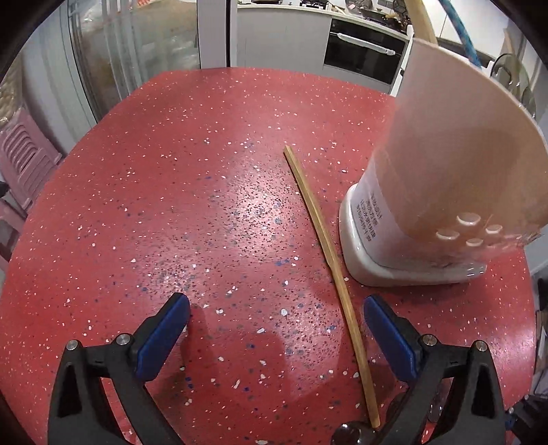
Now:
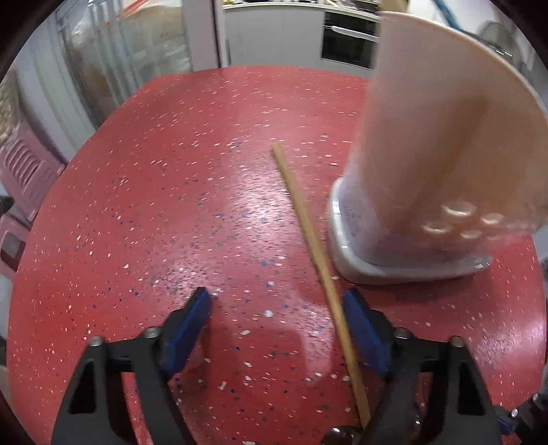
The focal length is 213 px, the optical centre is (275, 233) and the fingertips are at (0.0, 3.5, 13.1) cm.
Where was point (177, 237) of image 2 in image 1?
[190, 233]
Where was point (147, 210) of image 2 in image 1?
[157, 204]
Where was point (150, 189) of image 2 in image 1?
[160, 182]
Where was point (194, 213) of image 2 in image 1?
[207, 210]
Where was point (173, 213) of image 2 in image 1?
[185, 208]
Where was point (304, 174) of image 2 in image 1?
[316, 179]
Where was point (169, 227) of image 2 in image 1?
[180, 223]
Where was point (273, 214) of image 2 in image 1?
[287, 216]
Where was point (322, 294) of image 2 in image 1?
[334, 294]
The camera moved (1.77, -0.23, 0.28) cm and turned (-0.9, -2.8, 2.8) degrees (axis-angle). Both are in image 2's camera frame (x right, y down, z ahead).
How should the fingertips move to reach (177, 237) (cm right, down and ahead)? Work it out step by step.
In image 1: (190, 233)
Lens distortion: too large to triangulate
Estimated depth ≈ 14.5 cm
Right of the camera ≈ -7.2 cm
Down from the camera ≈ 0.2 cm
Offset = (right, down, depth) − fingertips = (-7.2, 0.2, 14.5) − (0.0, 3.5, 13.1) = (-7.2, -3.3, 1.4) cm
Between the fingers? no
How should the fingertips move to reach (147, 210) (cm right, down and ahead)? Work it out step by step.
In image 1: (157, 204)
Lens distortion: too large to triangulate
Estimated depth ≈ 15.7 cm
Right of the camera ≈ -11.0 cm
Down from the camera ≈ -2.0 cm
Offset = (right, down, depth) − fingertips = (-11.0, -2.0, 15.7) − (0.0, 3.5, 13.1) = (-11.0, -5.5, 2.6) cm
Between the fingers? no
